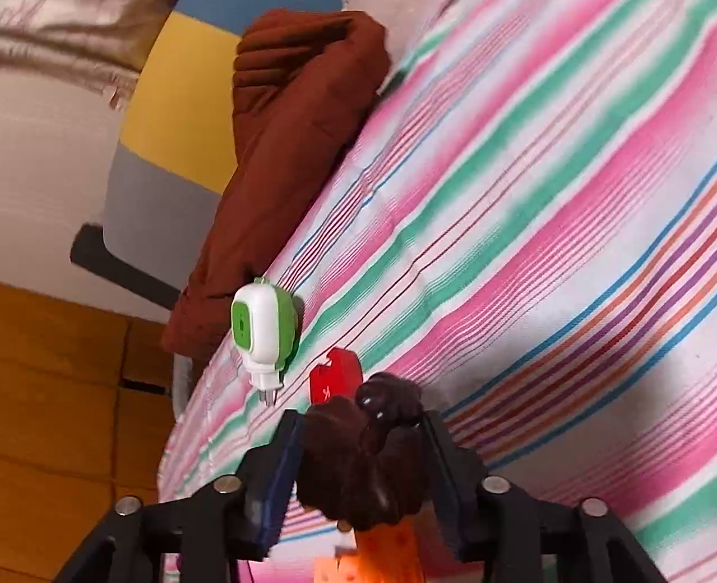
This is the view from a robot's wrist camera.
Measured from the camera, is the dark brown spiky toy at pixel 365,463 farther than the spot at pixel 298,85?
no
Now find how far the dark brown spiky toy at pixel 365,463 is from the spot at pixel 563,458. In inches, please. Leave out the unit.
2.7
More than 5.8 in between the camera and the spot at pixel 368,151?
yes
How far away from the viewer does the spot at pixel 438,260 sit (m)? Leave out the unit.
0.170
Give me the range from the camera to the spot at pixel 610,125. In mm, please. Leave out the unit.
107
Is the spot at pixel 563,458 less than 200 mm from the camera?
yes
